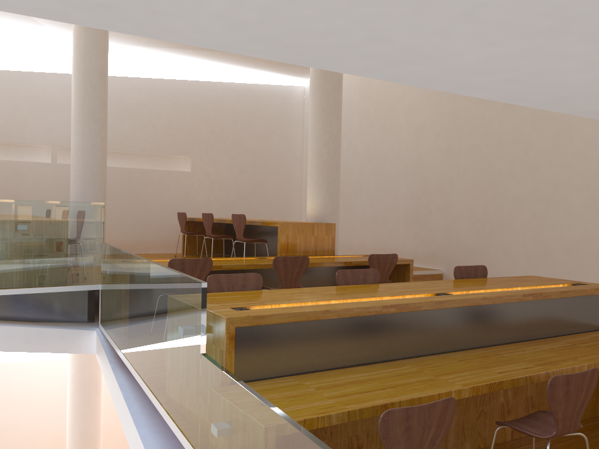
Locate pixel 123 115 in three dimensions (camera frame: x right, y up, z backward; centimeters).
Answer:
(-280, 173, -899)

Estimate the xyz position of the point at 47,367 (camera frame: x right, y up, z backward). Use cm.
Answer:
(-380, -216, -851)

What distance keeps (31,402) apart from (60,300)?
4005 millimetres

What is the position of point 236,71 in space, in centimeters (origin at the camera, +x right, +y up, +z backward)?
(-113, 273, -1012)

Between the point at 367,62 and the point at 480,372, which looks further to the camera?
the point at 480,372

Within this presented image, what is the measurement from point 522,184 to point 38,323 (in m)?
5.38

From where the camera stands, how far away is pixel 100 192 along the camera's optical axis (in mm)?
7040

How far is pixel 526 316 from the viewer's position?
12.1 feet

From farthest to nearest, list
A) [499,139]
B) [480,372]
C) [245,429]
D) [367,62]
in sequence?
[499,139], [480,372], [245,429], [367,62]

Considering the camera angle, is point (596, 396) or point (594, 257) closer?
point (596, 396)

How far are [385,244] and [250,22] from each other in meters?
8.36

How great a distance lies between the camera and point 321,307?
2.92 m

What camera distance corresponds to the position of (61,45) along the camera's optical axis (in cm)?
860

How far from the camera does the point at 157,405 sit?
3217 mm

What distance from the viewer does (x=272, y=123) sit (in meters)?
10.4

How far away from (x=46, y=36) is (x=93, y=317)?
494 cm

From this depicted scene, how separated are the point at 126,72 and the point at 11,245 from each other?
5.00 m

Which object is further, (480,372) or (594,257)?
(594,257)

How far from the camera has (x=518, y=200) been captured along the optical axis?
6654 mm

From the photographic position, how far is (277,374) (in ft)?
8.99

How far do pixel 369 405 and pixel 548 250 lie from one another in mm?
4688

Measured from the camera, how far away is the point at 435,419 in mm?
2177

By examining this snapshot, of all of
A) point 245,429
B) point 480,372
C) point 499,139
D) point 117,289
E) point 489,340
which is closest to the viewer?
point 245,429
